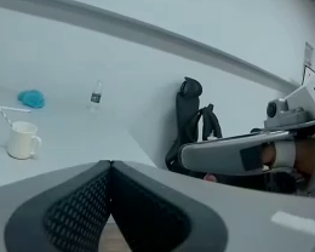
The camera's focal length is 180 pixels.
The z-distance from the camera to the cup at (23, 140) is 1.5 ft.
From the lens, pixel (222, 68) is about 6.4 ft away.
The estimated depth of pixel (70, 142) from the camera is 2.2 ft.
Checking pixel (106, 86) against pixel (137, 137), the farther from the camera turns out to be pixel (137, 137).
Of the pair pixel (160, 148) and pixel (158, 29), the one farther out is pixel (160, 148).
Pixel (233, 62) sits 6.6 ft from the camera.
